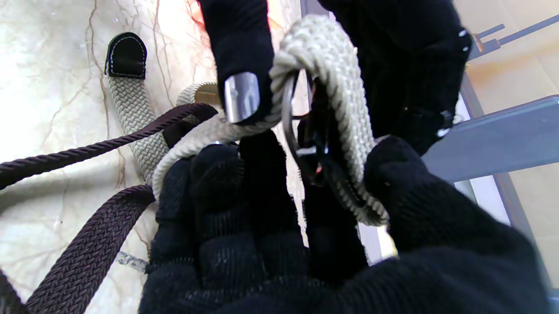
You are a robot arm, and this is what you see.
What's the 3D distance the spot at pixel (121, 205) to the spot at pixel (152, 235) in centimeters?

3.9 cm

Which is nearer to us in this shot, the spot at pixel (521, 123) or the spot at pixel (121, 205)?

the spot at pixel (121, 205)

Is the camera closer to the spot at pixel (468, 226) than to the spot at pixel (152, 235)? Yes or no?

yes

